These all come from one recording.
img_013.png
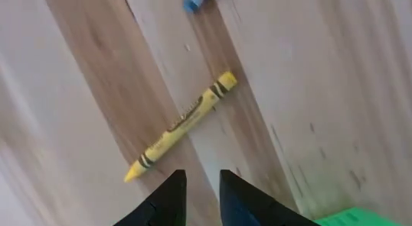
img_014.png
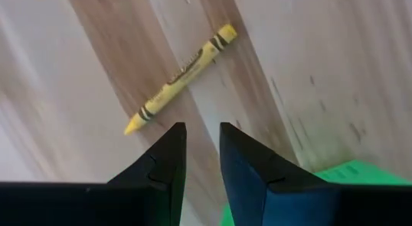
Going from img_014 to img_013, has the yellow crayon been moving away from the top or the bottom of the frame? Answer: the top
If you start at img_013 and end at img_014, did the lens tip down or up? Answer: down
